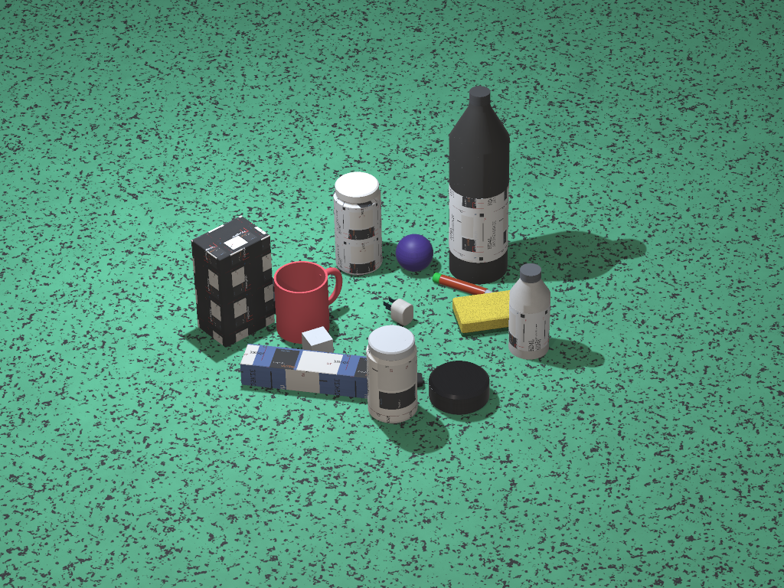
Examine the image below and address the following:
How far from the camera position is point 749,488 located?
126.33 inches

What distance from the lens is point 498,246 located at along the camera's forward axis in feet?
11.64

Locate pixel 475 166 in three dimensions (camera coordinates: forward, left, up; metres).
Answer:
(3.452, -0.119, 0.183)

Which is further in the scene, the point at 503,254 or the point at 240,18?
the point at 240,18

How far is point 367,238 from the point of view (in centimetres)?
355.6

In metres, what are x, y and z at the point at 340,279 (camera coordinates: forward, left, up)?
(3.502, 0.075, 0.021)

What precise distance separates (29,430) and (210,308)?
0.32m

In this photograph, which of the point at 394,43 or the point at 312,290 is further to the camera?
the point at 394,43

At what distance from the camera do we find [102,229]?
145.88 inches

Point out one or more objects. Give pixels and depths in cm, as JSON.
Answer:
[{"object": "marker", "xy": [459, 284], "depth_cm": 355.8}, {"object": "bottle", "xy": [478, 193], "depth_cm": 347.9}]

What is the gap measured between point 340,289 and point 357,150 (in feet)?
1.39

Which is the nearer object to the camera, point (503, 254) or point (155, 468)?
point (155, 468)

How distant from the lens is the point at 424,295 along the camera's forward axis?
3558 millimetres

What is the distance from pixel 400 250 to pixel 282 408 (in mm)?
357

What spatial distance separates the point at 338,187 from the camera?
3528mm

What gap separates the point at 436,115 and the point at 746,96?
516 millimetres

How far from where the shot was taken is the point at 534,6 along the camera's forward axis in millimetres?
4226

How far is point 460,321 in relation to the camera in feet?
11.39
